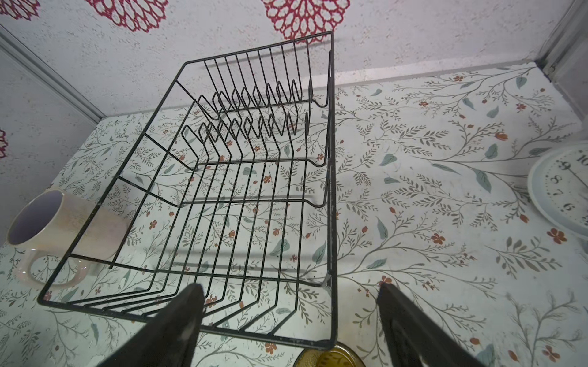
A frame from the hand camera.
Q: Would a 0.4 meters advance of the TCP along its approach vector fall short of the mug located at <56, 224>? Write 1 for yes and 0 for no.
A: 0
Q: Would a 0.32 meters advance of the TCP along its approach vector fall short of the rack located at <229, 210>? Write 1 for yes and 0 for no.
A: 0
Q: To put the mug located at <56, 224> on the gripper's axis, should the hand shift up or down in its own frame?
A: You'd move down.
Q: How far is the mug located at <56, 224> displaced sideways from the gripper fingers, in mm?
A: Estimate: 338 millimeters left.
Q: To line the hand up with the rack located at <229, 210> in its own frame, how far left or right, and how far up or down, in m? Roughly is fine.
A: Shift 0.11 meters left and 0.13 meters down.
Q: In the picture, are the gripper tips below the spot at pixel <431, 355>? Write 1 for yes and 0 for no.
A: 0.
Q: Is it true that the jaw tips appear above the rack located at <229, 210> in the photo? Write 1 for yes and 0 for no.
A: 0.
